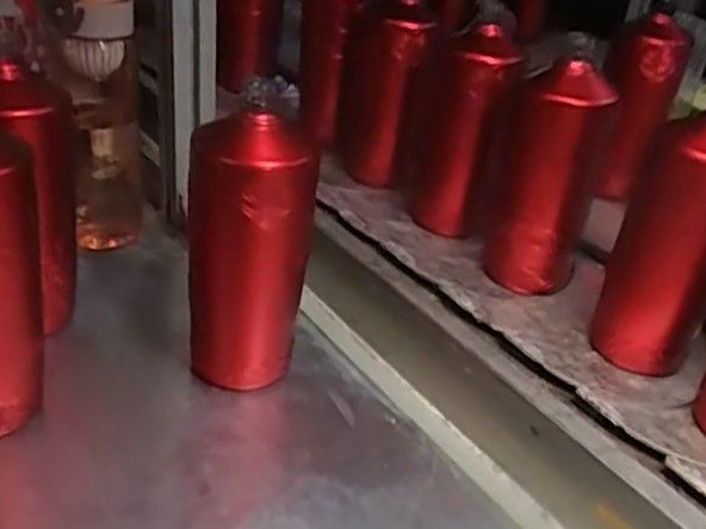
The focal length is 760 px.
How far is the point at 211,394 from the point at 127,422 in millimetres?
63

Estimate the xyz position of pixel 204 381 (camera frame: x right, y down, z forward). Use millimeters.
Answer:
(-110, 87, 562)

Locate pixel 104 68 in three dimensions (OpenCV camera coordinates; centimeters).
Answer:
(-23.7, -18.7, 72.4)

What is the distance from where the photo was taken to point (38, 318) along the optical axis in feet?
1.492

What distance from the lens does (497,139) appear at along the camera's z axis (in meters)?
0.711

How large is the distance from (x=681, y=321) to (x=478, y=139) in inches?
10.22

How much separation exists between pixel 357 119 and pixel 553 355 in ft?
1.390

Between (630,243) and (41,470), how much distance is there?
44.2 cm

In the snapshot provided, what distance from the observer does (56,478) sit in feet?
1.528

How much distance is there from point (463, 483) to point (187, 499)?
0.590 feet

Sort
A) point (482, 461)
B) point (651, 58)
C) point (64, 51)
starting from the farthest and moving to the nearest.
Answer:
1. point (651, 58)
2. point (64, 51)
3. point (482, 461)

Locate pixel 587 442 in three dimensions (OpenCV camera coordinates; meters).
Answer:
(0.154, 0.117, 0.495)

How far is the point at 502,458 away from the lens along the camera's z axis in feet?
1.904

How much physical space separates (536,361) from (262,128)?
0.910ft

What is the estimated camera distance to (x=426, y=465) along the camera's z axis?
516mm

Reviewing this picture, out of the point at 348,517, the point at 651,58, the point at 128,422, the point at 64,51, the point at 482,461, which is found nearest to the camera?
the point at 348,517

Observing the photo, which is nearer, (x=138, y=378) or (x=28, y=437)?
(x=28, y=437)

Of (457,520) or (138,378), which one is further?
(138,378)

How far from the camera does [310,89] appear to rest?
1.012m

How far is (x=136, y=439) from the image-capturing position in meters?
0.507

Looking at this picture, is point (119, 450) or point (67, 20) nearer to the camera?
point (119, 450)

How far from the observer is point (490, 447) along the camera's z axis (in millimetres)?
591

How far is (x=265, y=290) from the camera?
0.524 metres
